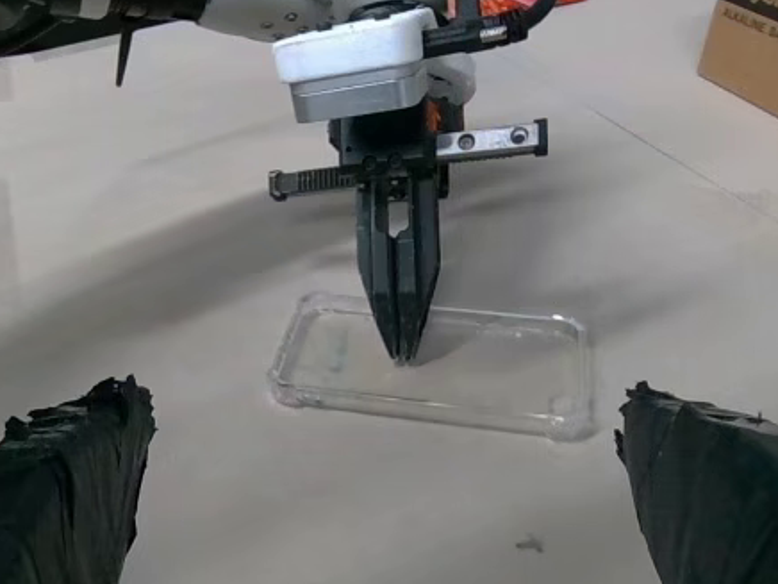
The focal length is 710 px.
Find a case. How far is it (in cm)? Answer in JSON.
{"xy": [498, 368], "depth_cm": 27.6}
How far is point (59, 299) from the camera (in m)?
0.343
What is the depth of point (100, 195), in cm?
40.3
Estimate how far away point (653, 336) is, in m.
0.278
